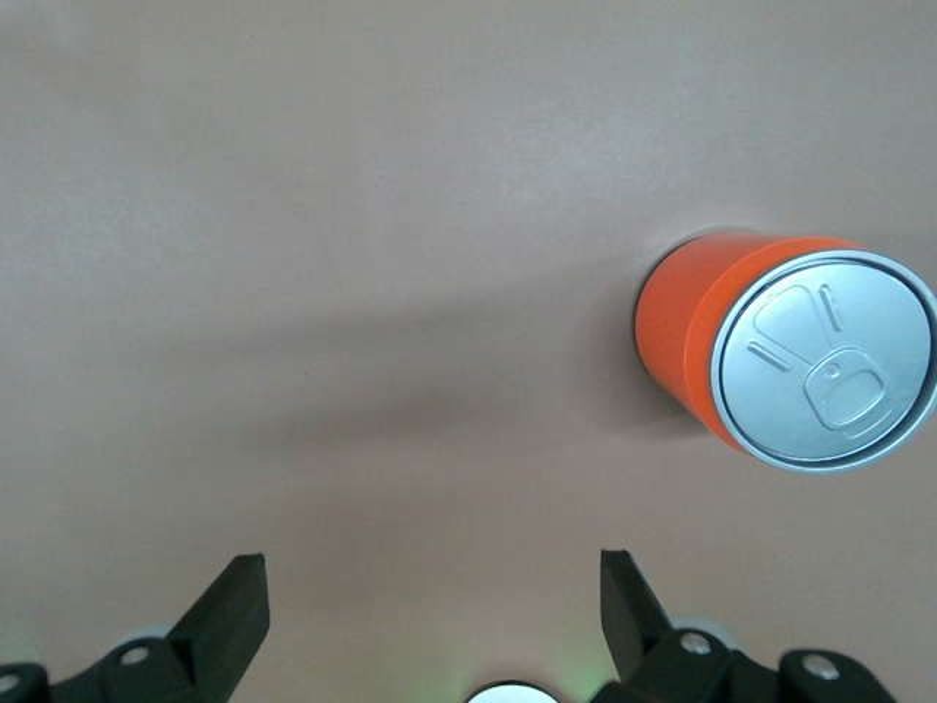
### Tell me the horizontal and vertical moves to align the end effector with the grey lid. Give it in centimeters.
Move the gripper 26.3 cm right and 1.3 cm up.

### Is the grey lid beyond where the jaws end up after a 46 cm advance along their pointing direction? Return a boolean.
False

